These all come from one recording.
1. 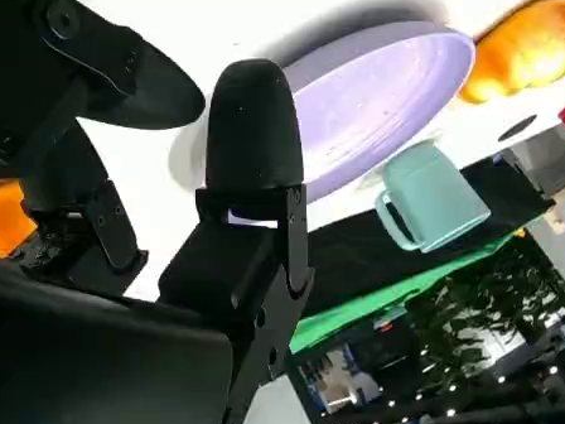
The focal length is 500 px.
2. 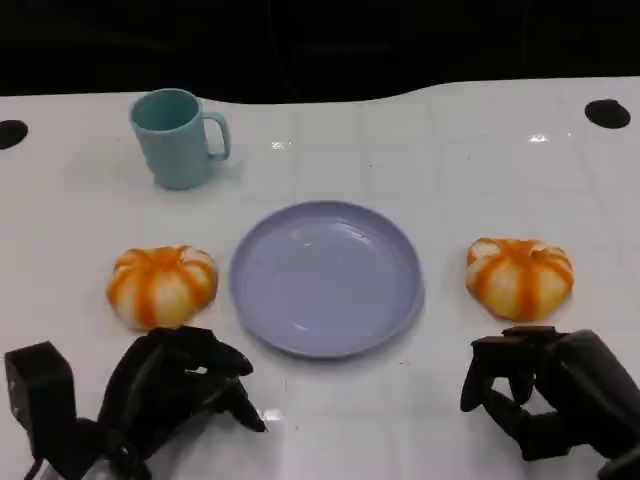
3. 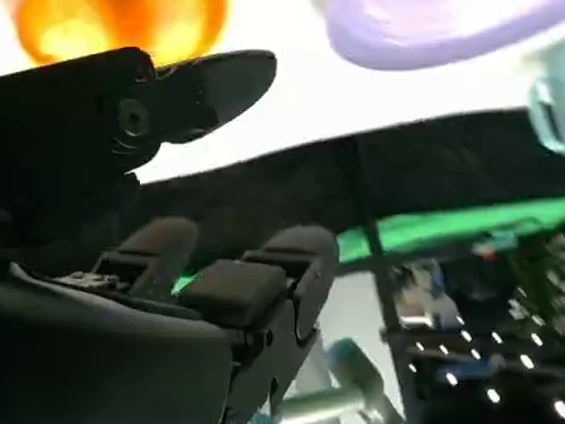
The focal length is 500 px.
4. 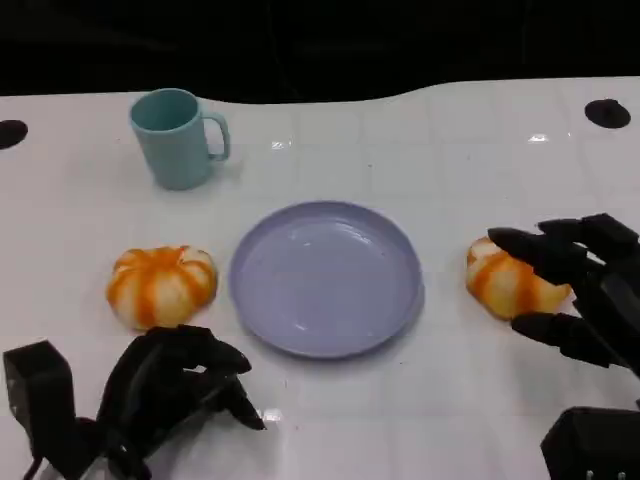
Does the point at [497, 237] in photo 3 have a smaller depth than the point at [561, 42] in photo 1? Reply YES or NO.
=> NO
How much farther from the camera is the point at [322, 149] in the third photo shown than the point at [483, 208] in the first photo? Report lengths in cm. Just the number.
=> 37.4
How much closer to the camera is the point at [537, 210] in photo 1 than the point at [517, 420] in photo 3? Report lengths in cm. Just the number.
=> 323.5
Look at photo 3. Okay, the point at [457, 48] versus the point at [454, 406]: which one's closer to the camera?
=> point at [457, 48]
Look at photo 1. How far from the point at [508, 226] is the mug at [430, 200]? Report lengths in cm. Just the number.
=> 74.2
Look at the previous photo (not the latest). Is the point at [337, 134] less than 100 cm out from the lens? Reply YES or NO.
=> YES
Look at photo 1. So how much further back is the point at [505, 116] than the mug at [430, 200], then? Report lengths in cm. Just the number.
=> 10.5
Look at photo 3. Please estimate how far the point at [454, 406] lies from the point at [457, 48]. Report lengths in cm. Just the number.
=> 499.4
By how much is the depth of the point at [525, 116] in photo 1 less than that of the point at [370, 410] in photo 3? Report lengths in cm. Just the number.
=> 71.4
